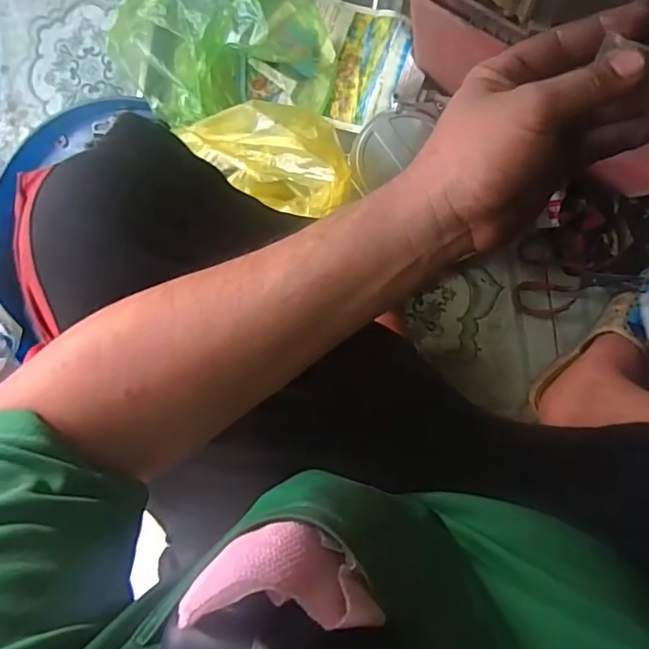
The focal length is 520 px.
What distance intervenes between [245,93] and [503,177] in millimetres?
574

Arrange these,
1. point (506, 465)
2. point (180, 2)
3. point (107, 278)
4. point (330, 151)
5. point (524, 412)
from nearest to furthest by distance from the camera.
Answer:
point (107, 278), point (506, 465), point (330, 151), point (180, 2), point (524, 412)

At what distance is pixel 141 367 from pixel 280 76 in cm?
54.0

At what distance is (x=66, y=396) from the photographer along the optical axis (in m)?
0.257

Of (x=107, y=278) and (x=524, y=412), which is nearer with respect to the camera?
(x=107, y=278)

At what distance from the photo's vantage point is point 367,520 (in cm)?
23.1

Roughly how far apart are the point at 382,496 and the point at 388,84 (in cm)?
54.0

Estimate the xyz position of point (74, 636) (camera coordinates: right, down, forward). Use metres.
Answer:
(-0.083, 0.102, 0.202)

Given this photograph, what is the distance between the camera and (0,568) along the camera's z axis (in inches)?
8.10

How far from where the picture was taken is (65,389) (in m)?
0.257

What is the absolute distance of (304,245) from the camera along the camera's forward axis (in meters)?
0.257

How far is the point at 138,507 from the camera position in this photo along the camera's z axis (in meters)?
0.281

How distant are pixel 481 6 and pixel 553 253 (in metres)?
0.343

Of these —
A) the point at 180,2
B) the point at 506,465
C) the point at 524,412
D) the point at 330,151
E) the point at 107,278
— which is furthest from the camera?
the point at 524,412

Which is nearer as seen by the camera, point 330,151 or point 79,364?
point 79,364

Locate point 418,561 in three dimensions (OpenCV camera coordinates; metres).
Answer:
(0.041, 0.095, 0.233)

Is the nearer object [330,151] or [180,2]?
[330,151]

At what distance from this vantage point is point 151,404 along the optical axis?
26.7 cm

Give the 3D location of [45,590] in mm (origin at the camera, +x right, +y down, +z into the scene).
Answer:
(-100, 93, 217)

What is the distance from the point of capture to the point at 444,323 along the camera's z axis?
70.0 cm

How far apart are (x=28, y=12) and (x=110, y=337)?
75.9 cm

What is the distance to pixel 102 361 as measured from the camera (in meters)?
0.257

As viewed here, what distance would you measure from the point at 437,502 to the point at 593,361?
38.4 centimetres
